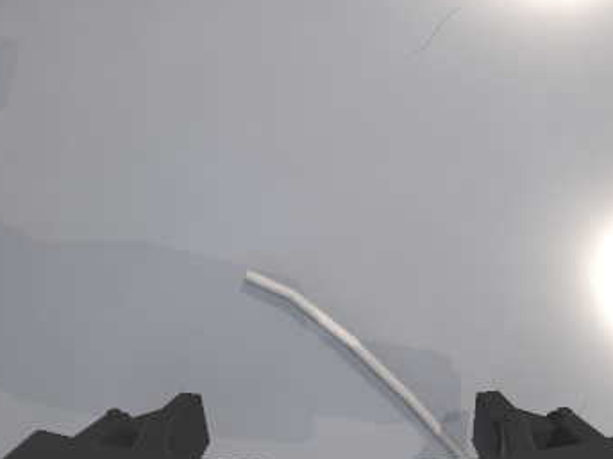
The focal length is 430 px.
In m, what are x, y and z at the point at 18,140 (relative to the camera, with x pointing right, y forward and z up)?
(-0.122, 0.149, 0.037)

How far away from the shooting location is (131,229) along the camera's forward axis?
142 mm

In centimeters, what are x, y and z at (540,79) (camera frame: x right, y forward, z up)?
(7.3, 11.5, 4.9)

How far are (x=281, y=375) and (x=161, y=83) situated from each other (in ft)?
0.352

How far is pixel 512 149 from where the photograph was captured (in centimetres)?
11.9

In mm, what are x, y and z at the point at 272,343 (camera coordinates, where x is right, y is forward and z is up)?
(-12, 138, -38)

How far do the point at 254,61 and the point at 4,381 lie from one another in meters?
0.186

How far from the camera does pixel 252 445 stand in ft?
0.471

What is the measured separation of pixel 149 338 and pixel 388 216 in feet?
0.313

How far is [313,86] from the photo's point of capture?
0.127m

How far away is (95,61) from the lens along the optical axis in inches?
5.49

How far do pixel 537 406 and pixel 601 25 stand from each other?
0.137 meters

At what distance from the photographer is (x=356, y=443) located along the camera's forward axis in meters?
0.137

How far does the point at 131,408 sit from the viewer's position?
0.151 m

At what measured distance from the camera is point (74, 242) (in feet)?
0.484

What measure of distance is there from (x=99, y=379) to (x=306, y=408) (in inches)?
3.39

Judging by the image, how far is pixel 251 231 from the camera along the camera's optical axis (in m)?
0.135
